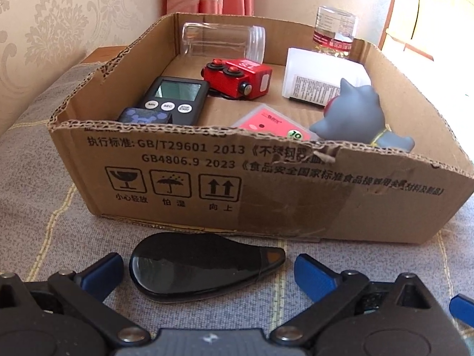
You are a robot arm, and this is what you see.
Operator: Looking through the camera, how would the glossy black teardrop case at (172, 268) have to move, left/right, up/down and forward/back, to end up at the cardboard box at (210, 176)?
Robot: 2.0 centimetres to the right, 4.8 centimetres up, 1.4 centimetres back
Operator: Direction in the image for moving the cardboard box at (210, 176) to the black digital timer? Answer up or down.
Robot: Up
Operator: The black digital timer is the target. Does the glossy black teardrop case at (172, 268) need to go farther from the camera or closer to it to reach it? Answer with one word.
Robot: Farther
